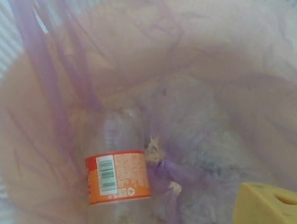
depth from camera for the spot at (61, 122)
320 millimeters.
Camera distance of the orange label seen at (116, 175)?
318 millimeters.
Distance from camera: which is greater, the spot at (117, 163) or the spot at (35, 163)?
The spot at (117, 163).
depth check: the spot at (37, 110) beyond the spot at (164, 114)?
No.
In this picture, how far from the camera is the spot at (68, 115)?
332 millimeters.
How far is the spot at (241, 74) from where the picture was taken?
357 millimeters.
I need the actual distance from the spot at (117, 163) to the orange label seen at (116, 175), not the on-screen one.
11 millimeters.
